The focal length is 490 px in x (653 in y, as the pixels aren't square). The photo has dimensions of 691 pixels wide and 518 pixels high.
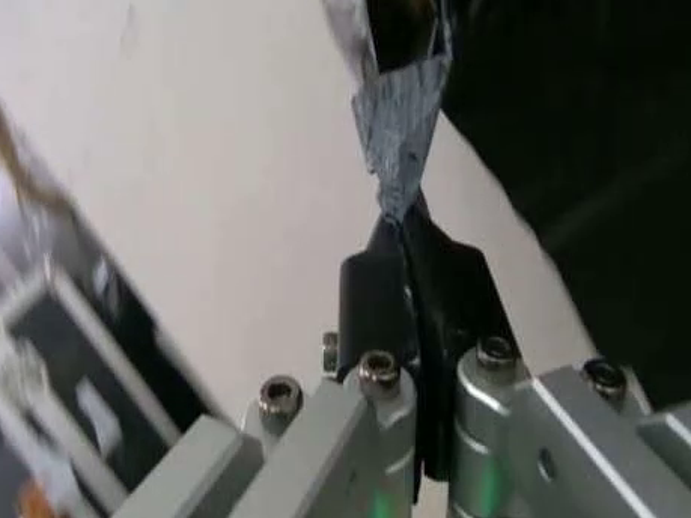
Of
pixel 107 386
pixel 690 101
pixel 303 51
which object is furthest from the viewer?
pixel 107 386

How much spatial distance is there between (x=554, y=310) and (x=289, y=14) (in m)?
0.292

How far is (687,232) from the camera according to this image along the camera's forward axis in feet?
0.975

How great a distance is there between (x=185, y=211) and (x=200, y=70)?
0.530 ft

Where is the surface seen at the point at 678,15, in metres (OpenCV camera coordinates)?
(0.177, -0.097, 0.253)

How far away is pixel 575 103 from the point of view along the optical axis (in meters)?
0.295

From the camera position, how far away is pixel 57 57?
0.608 meters

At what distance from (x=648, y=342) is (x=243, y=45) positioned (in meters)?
0.379

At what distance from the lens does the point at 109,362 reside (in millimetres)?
1113

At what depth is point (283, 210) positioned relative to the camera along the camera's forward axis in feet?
1.698

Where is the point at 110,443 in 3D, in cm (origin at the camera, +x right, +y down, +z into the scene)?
(-51.5, 30.2, 108.2)

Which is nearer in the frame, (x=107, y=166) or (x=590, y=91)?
(x=590, y=91)

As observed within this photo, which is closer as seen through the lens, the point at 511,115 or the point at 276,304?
the point at 511,115

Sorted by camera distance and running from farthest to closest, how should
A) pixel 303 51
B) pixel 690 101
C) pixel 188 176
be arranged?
pixel 188 176, pixel 303 51, pixel 690 101

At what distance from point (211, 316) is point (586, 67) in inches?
21.10

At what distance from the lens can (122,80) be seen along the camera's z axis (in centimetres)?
56.2

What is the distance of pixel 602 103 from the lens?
0.946ft

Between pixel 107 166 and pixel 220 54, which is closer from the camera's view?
pixel 220 54

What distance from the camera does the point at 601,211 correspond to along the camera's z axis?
31.7 centimetres

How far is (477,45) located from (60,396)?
1.062 meters

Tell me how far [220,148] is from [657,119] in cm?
40.3

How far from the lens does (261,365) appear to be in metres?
0.672

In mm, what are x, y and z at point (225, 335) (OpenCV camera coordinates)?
(-168, 79, 684)
